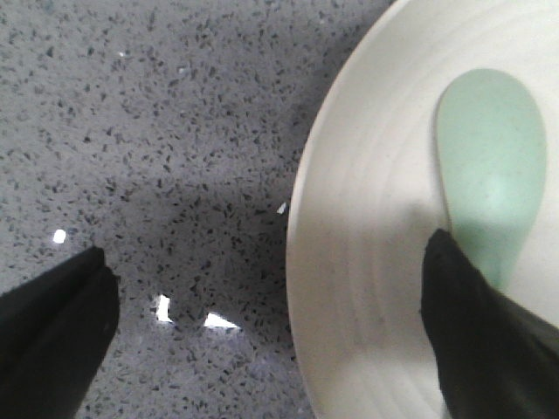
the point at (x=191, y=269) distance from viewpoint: 16.1 cm
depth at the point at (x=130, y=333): 16.1 cm
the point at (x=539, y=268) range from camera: 15.4 cm
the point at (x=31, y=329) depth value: 6.8 cm
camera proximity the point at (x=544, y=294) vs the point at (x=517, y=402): the point at (x=517, y=402)
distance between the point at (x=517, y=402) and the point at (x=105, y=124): 15.4 cm
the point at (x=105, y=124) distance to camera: 16.5 cm
